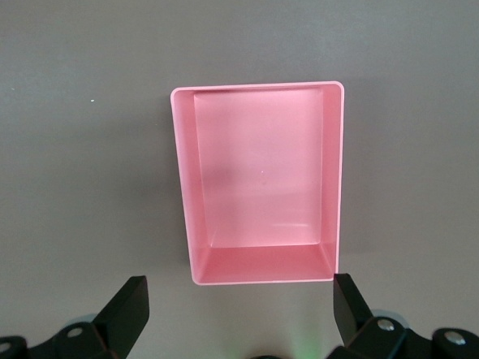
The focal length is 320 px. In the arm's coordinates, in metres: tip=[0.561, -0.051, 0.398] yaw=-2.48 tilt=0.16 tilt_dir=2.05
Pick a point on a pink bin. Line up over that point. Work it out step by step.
Pink bin: pixel (261, 145)
Spot straight below the gripper: (259, 137)
Gap right in the image ~ 0.003 m
Gap up in the image ~ -0.015 m
Image right, in the arm's axes = (cos(yaw), sin(yaw)) = (cos(-2.48), sin(-2.48)) = (-0.789, -0.614)
Image up, in the arm's axes = (-sin(yaw), cos(yaw)) = (0.614, -0.789)
Move = gap right * image right + gap up * image up = 0.003 * (-0.789, -0.614) + (-0.015) * (0.614, -0.789) = (-0.012, 0.010) m
Goal = tip + move = (0.561, -0.051) + (-0.012, 0.010) = (0.549, -0.041) m
Distance to move = sqrt((-0.012)**2 + 0.010**2) = 0.016 m
Lined up already (within 0.02 m)? 0.016 < 0.02, so yes
